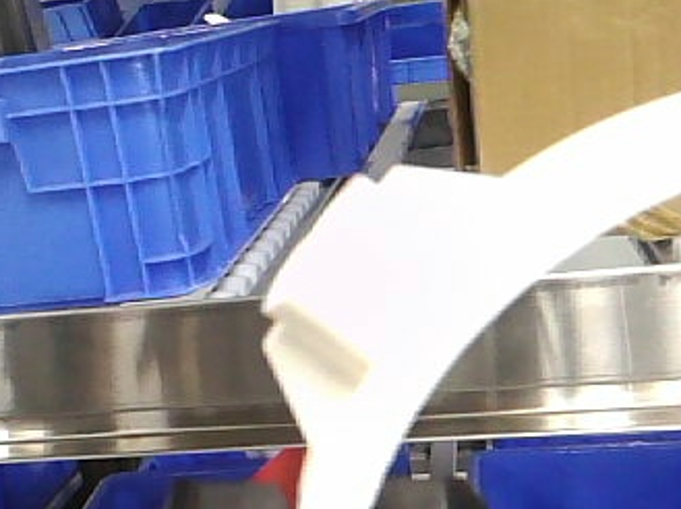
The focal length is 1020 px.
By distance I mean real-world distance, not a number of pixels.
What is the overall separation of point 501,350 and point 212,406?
185 mm

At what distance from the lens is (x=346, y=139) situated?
110.1 centimetres

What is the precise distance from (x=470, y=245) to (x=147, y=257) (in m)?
0.62

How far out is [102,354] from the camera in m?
0.65

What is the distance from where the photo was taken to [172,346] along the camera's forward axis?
2.087 feet

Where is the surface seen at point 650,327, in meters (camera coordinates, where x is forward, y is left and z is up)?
(0.600, -0.182, -0.044)

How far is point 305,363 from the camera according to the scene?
10.2cm

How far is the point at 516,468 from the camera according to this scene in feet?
4.33

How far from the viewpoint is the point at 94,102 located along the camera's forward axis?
638mm

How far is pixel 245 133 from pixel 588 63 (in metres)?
0.30

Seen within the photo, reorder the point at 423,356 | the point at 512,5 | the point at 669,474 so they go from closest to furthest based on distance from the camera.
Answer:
the point at 423,356
the point at 512,5
the point at 669,474

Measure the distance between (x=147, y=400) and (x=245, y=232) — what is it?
20.5 cm

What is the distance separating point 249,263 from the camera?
75.8 centimetres

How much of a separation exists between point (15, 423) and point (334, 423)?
24.84 inches

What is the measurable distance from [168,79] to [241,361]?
0.19 m

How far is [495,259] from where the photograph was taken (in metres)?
0.09

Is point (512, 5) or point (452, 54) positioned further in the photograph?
point (452, 54)

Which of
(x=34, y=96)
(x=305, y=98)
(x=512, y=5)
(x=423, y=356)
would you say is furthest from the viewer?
(x=305, y=98)

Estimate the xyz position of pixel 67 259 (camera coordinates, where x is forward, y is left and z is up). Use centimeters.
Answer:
(69.9, 18.9, -0.4)

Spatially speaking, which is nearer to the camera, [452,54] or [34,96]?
[34,96]

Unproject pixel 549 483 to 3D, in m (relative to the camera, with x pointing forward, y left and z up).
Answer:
(1.309, -0.270, -0.297)

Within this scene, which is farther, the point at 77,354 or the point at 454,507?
the point at 77,354

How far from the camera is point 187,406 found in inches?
25.33
